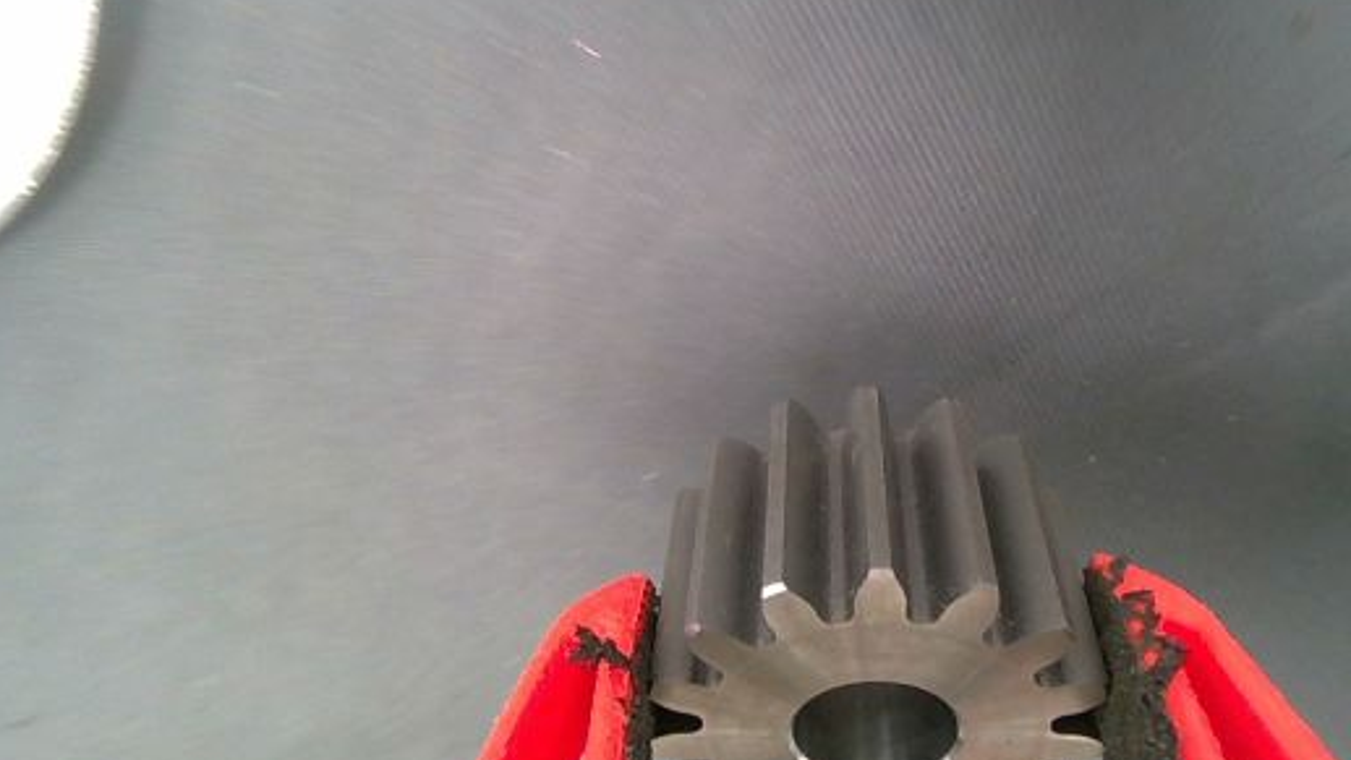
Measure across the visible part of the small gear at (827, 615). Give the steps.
Real size: about 3.7 cm
Edges: (665, 598), (1094, 643)
Size in the image = sqrt((1094 - 665)^2 + (643 - 598)^2) = 431 px
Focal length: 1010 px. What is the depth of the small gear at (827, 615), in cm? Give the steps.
Distance from the camera = focal length * real size / size in the image = 1010 * 3.7 / 431 = 8.7 cm
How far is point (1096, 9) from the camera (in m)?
0.12
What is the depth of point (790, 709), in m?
0.09
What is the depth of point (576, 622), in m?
0.08
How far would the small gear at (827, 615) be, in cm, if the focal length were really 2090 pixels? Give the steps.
Distance from the camera = focal length * real size / size in the image = 2090 * 3.7 / 431 = 17.9 cm
